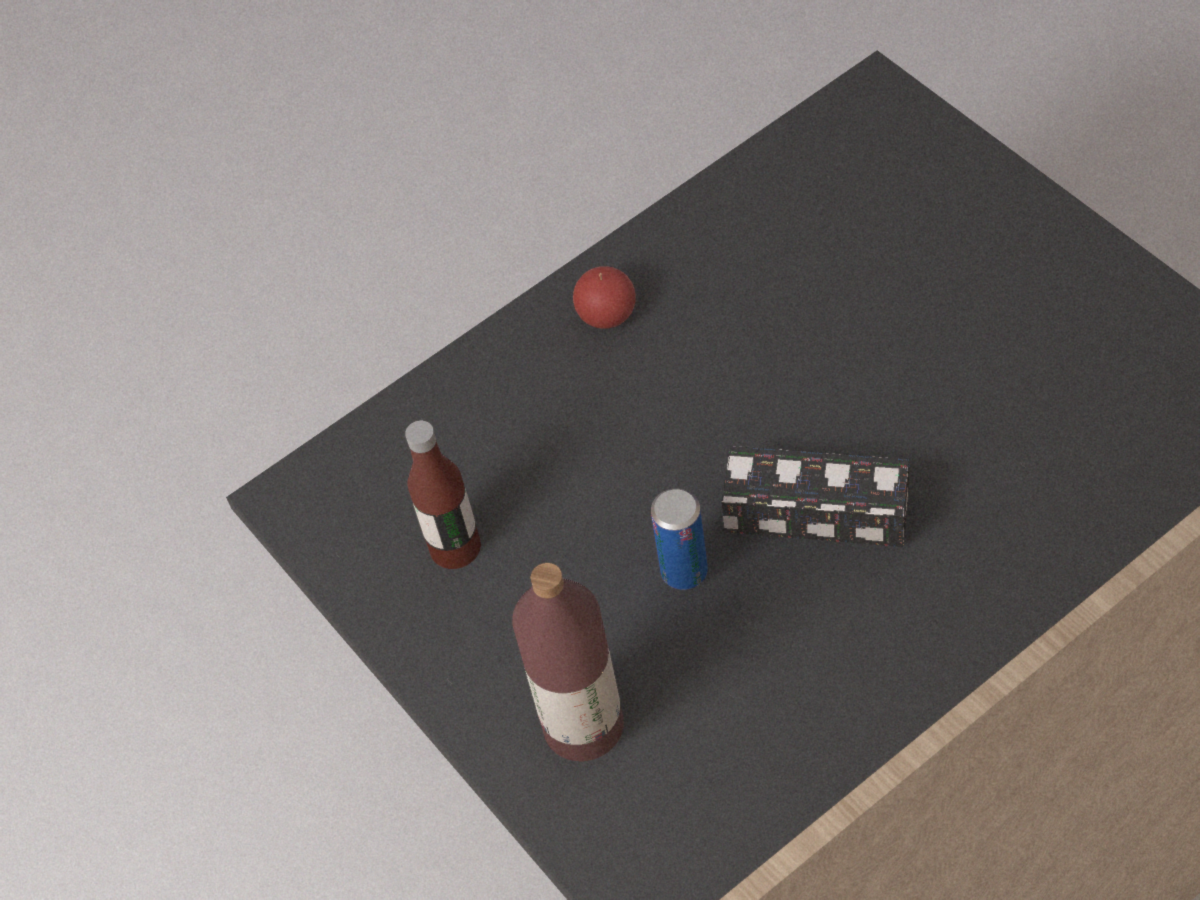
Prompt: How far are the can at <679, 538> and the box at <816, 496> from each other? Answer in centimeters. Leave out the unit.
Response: 17

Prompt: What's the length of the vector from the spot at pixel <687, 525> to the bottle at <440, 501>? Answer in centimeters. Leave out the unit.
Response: 27

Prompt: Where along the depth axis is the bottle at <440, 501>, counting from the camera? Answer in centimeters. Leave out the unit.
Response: 226

